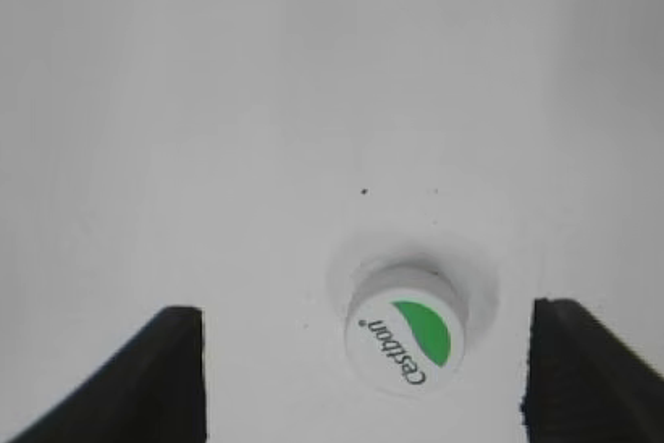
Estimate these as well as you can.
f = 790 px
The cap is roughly 1.2 inches across.
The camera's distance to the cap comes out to 8.0 inches.
